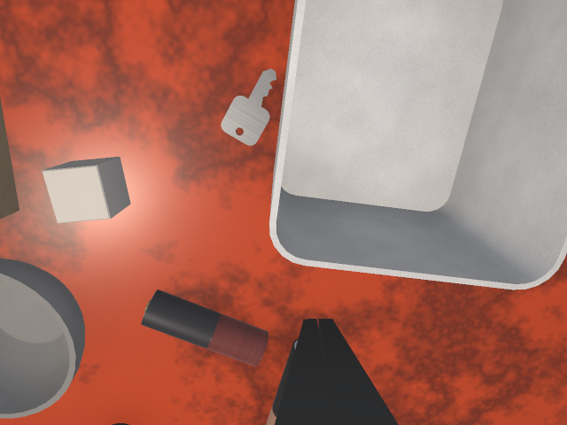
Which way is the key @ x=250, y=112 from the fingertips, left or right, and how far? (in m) The off-center distance of the key @ x=250, y=112 from the gripper centerline is 0.031 meters to the left.
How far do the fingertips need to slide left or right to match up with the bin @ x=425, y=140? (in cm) The side-to-side move that centers the gripper on the bin @ x=425, y=140 is 5.9 centimeters to the right.
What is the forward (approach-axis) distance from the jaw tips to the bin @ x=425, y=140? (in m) The fingertips would come level with the bin @ x=425, y=140 after a forward move of 0.064 meters.
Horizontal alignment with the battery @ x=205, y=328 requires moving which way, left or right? Aligning the TCP with the battery @ x=205, y=328 requires a shift to the left.
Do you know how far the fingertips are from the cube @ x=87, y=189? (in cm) The straight-line distance between the gripper tips and the cube @ x=87, y=189 is 12.3 centimeters.
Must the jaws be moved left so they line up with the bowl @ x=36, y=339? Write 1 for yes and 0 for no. 1
